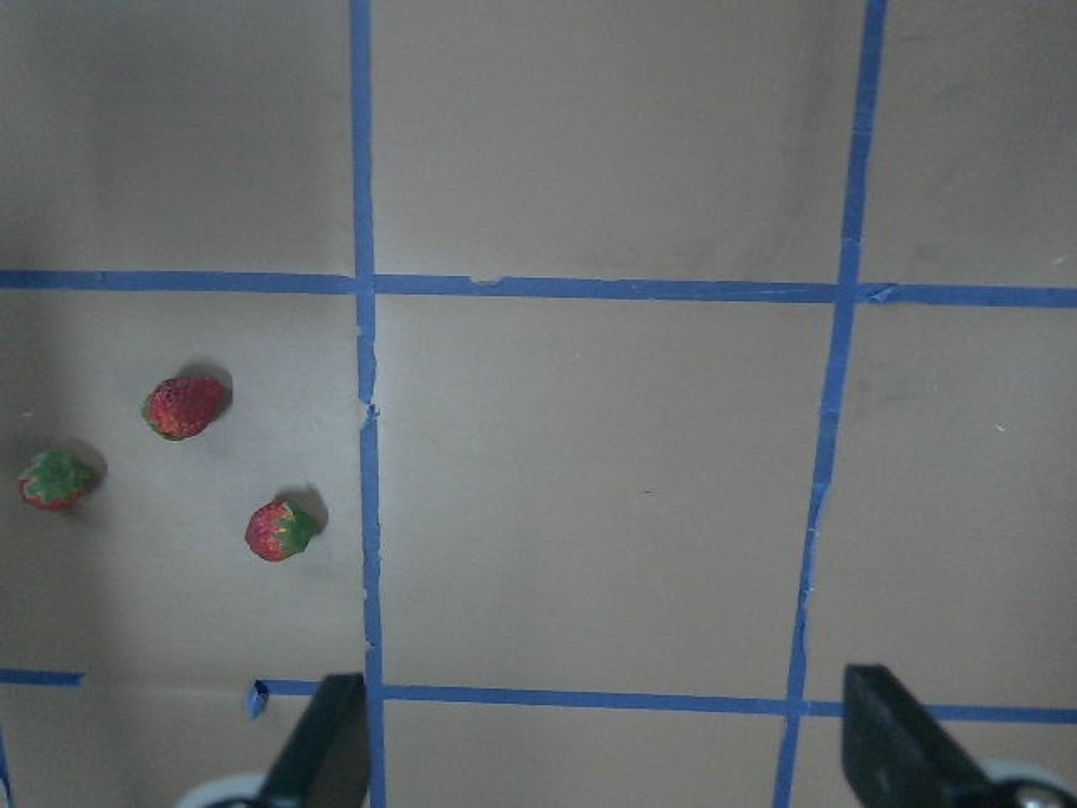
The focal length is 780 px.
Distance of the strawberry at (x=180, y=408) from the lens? about 15.3in
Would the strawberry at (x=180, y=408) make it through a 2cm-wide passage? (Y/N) N
